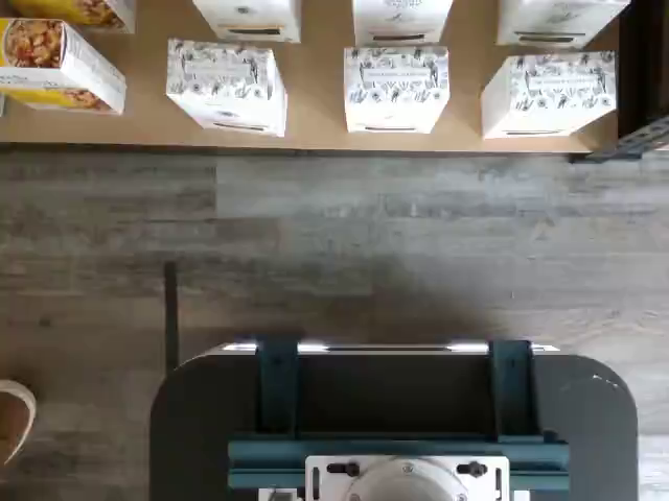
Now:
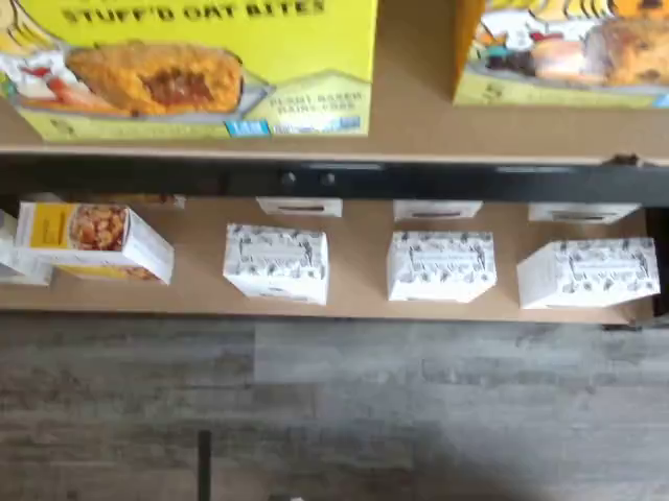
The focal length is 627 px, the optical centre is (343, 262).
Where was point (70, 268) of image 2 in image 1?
[18, 95]
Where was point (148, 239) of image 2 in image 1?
[92, 60]
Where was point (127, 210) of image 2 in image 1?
[62, 24]
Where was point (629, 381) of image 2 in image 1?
[589, 213]
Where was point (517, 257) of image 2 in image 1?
[482, 84]
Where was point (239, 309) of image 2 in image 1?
[197, 141]
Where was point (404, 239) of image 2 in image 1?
[354, 55]
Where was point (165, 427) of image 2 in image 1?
[131, 259]
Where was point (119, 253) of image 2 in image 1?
[58, 70]
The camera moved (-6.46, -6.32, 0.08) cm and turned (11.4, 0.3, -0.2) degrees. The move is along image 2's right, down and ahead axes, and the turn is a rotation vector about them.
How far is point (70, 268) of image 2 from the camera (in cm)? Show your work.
Match in image 1: (18, 95)
Lens distortion: small
With the camera's turn undone = (18, 95) rotated by (-11.4, -0.3, 0.2) degrees = (25, 222)
Disparity in y = 222 − 268 = -46 px
Pixels from centre = 222 − 262 = -40 px
Depth = (focal length × move down − pixels from centre × move ahead) ÷ disparity = (627 × (-6.32) − (-40) × 0.08) ÷ (-46) = (-3962.64 − (-3.2)) ÷ (-46) = -3959.44 ÷ (-46) = 86.1 cm
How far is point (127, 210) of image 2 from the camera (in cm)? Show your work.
Match in image 1: (62, 24)
Lens distortion: small
With the camera's turn undone = (62, 24) rotated by (-11.4, -0.3, 0.2) degrees = (74, 157)
Disparity in x = 74 − 127 = -53 px
Pixels from centre = 74 − 343 = -269 px
Depth = (focal length × move right − pixels from centre × move ahead) ÷ disparity = (627 × (-6.46) − (-269) × 0.08) ÷ (-53) = (-4050.42 − (-21.52)) ÷ (-53) = -4028.9 ÷ (-53) = 76.0 cm
